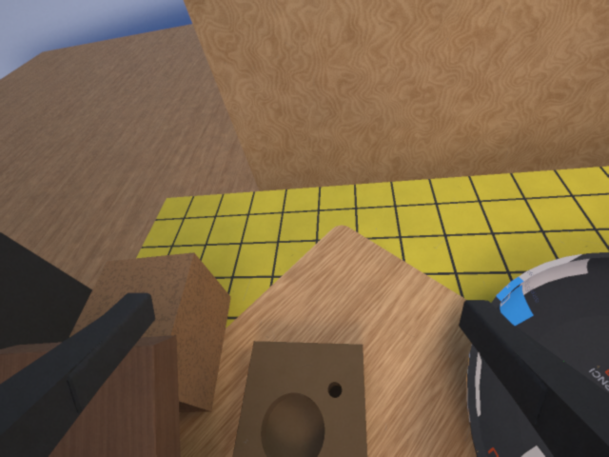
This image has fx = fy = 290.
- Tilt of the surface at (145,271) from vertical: 90 degrees
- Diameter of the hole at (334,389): 0.01m
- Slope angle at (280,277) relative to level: 4 degrees
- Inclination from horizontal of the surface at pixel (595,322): 0 degrees
